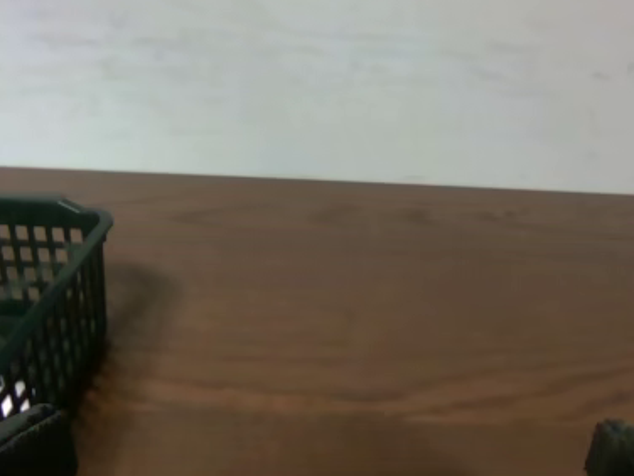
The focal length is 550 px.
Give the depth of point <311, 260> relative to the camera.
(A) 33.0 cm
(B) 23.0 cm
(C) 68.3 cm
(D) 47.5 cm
D
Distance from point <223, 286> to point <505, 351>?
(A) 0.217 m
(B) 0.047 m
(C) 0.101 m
A
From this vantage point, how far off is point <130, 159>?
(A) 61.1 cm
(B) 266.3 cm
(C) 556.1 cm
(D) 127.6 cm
A
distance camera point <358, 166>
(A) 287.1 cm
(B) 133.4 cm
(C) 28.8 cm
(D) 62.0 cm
D
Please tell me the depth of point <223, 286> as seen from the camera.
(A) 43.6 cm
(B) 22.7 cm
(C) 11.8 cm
A
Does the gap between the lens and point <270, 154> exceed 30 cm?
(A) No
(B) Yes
B
